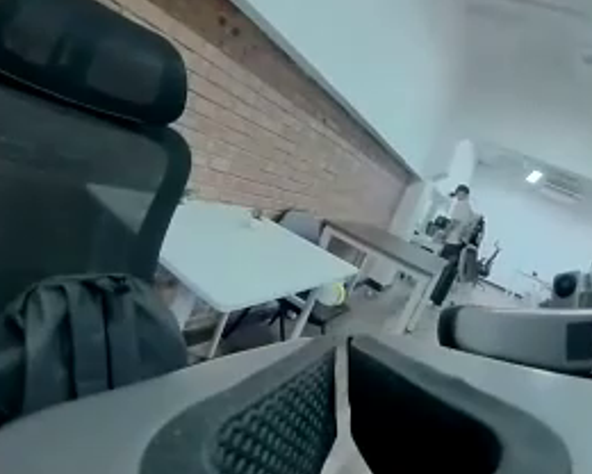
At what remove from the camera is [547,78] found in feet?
8.954

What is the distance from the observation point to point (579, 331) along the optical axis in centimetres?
13.4

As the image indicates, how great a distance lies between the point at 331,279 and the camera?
1.066 meters

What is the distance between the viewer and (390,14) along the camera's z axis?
153.4cm

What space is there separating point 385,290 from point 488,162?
2.291 metres

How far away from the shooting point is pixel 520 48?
106.43 inches

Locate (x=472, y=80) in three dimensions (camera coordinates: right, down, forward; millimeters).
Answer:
(1929, -1668, 3187)

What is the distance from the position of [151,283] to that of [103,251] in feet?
0.433

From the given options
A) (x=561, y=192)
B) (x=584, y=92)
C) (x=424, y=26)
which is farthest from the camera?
(x=561, y=192)

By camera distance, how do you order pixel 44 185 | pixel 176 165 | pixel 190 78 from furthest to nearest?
pixel 190 78
pixel 176 165
pixel 44 185

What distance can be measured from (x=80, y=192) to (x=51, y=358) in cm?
27.9

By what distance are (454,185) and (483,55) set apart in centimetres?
172.5

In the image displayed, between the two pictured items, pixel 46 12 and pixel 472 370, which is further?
pixel 46 12

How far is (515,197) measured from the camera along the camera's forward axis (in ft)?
13.187

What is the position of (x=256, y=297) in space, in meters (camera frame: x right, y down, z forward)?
(-0.085, 0.129, 0.742)

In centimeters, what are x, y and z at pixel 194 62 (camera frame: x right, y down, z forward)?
(-33.7, -54.6, 99.6)

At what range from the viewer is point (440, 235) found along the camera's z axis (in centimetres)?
400.0

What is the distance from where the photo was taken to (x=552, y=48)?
2427 millimetres

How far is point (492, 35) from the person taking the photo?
2.700 meters

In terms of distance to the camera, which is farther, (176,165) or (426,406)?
(176,165)

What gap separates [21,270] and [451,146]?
3834 millimetres

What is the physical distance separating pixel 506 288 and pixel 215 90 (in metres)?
4.585

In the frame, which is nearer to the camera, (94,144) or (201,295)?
(94,144)
